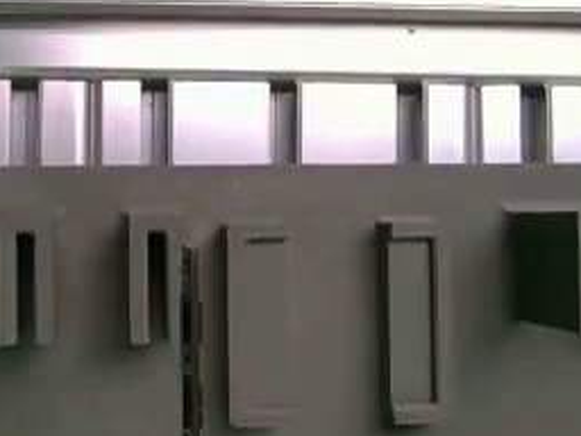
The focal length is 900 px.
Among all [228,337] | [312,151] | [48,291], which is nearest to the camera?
[48,291]

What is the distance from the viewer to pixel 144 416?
10.39 inches

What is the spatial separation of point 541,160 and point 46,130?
154 mm

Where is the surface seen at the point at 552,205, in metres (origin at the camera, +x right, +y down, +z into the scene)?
(0.078, -0.004, 0.291)

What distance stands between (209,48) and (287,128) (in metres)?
0.03

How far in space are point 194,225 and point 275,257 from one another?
0.03m

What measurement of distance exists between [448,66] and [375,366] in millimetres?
95

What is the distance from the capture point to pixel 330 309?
0.28 m

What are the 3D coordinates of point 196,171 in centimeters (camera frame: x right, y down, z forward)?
(-2.8, -1.4, 26.6)

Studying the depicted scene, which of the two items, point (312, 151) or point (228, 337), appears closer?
point (228, 337)

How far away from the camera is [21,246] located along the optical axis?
0.24 meters

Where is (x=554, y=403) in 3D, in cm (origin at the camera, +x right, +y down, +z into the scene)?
(7.8, 5.6, 29.1)

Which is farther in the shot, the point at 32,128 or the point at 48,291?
the point at 32,128

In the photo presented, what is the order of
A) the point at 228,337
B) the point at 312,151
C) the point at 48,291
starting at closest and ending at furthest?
the point at 48,291 < the point at 228,337 < the point at 312,151

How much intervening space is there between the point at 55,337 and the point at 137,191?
49mm

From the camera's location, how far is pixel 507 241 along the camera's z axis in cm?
28.7

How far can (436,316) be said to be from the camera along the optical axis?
270 millimetres

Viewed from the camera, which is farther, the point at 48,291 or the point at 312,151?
the point at 312,151

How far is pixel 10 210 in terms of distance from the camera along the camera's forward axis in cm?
23.6

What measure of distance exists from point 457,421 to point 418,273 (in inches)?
1.89

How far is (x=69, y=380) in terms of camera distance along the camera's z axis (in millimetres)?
260

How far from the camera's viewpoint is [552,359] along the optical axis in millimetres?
291

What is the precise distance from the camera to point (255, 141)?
10.86 inches
